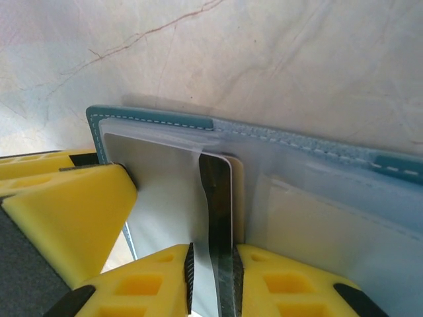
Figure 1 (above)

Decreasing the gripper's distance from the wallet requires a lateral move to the right.
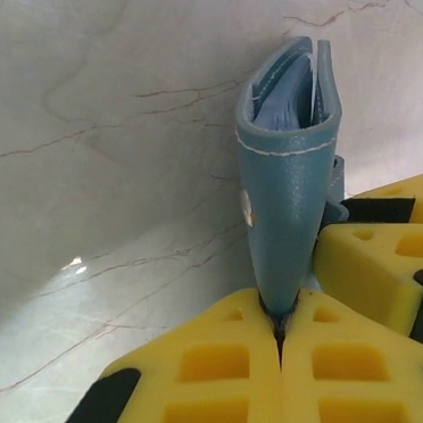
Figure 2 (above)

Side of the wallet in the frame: right.
